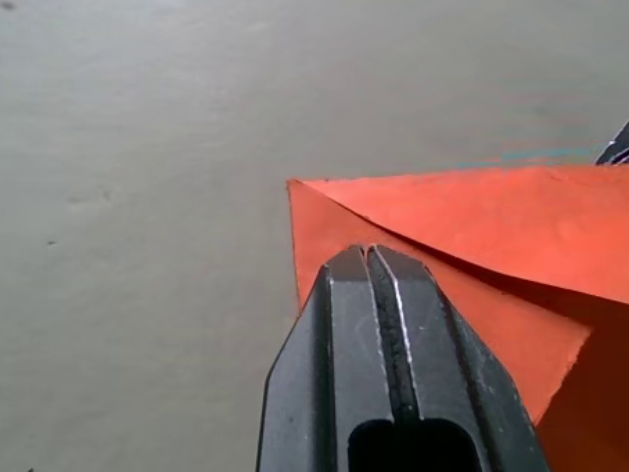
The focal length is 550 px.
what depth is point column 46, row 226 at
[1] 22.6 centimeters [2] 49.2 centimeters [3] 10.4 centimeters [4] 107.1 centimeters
3
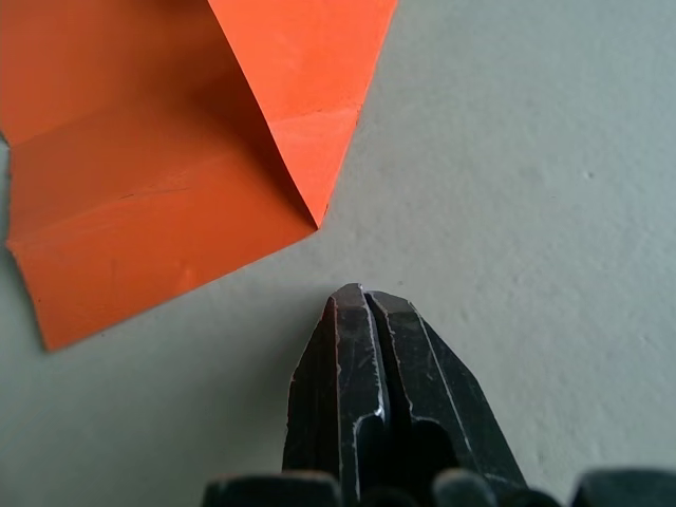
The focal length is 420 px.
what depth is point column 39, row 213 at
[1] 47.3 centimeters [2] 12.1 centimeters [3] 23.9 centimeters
2
